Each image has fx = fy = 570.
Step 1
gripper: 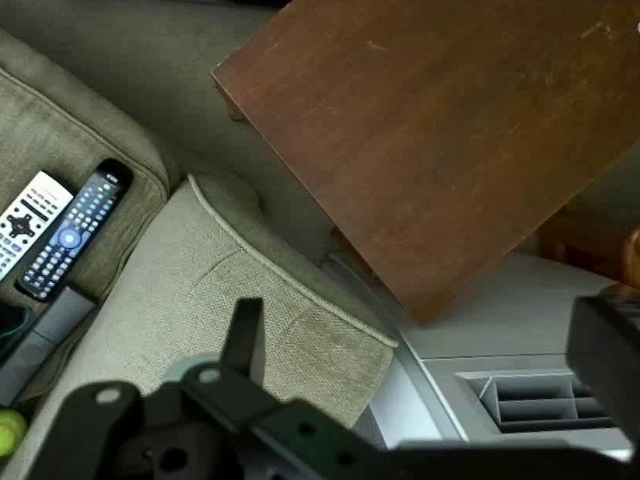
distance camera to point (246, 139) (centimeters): 120
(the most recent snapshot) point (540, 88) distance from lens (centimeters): 68
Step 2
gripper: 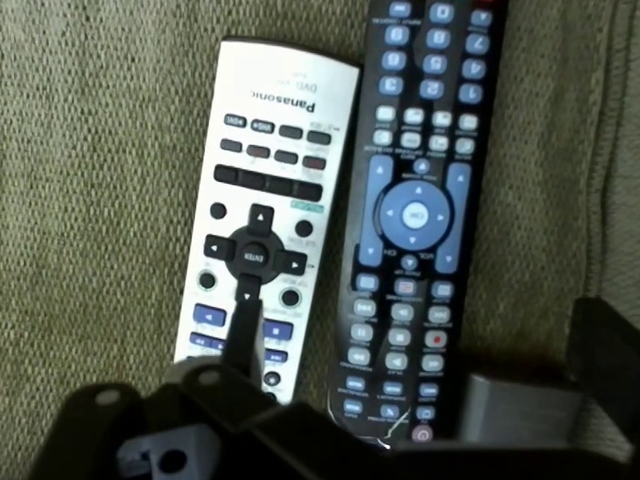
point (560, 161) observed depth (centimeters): 23
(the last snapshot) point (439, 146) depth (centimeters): 20
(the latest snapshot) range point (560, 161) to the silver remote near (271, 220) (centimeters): 12
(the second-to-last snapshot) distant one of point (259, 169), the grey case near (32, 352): point (259, 169)
